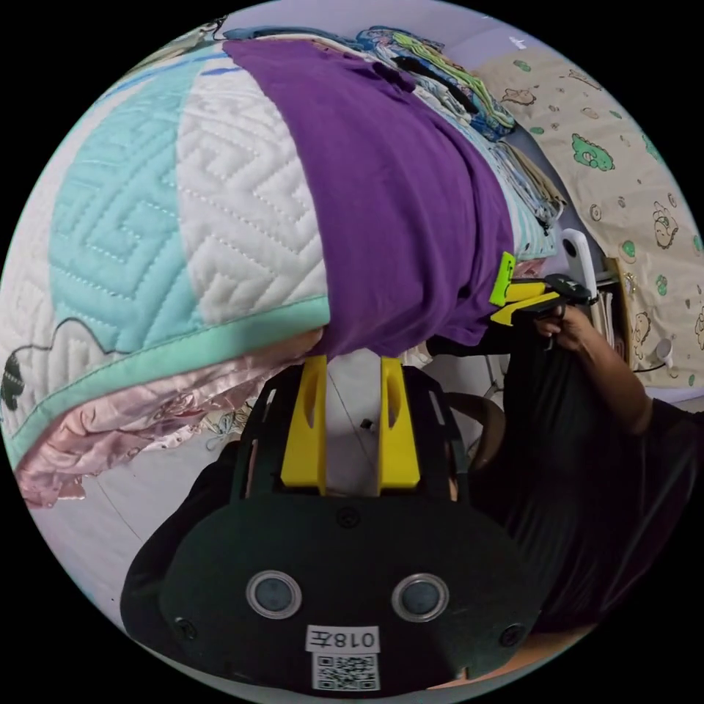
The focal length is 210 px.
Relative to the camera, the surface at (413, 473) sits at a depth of 0.063 meters.
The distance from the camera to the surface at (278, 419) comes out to 0.082 meters.
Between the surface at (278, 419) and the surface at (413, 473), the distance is 0.057 meters.
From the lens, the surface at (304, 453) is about 0.070 meters away.
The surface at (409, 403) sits 0.090 meters from the camera.
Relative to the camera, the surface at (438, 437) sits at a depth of 0.076 meters.
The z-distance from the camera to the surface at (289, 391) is 0.095 meters.
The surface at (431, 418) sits 0.084 meters from the camera.
